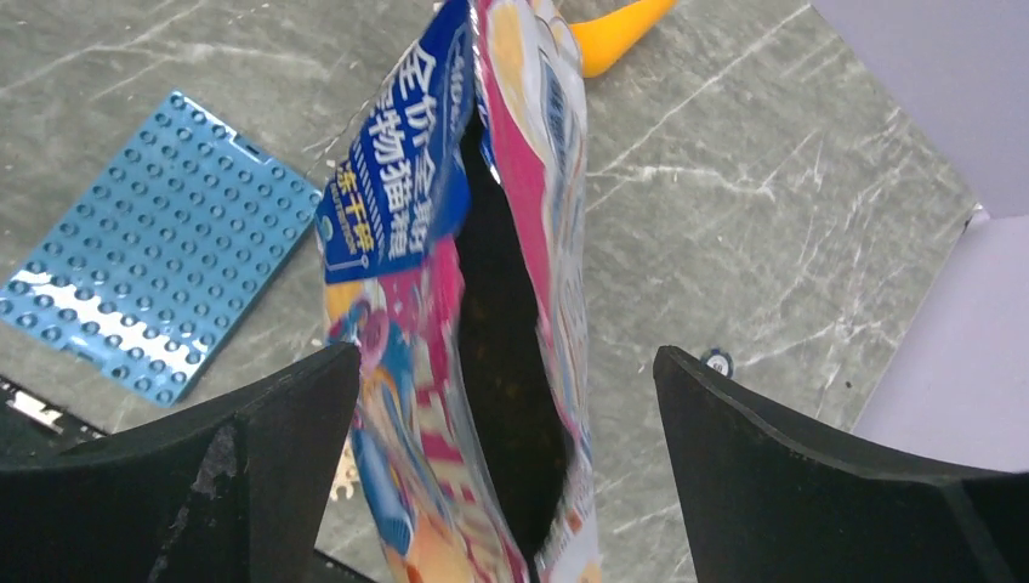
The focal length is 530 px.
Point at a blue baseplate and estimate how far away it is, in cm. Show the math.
Pixel: (134, 290)
Opposite edges: (82, 357), (245, 139)
Span in the image = sqrt((245 - 82)**2 + (357 - 139)**2) = 272 px
Physical span ~ 18.7 cm
Distance = focal length * physical span / span in the image = 530 * 18.7 / 272 = 36.4 cm
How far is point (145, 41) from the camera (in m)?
0.380
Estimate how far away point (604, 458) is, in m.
0.494
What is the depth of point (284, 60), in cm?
40.8
